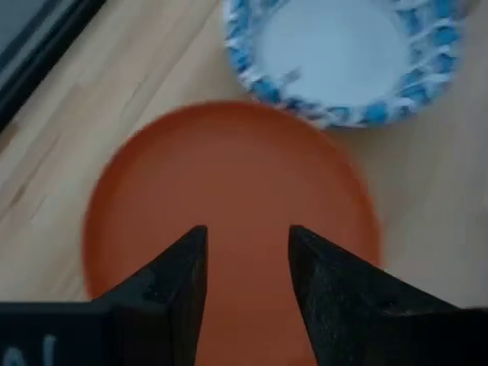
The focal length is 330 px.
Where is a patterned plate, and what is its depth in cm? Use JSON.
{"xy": [343, 56], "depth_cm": 29.3}
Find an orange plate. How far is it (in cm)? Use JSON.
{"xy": [232, 203], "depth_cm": 25.4}
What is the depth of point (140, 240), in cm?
24.1
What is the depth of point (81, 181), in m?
0.340
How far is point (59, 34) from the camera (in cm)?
38.7
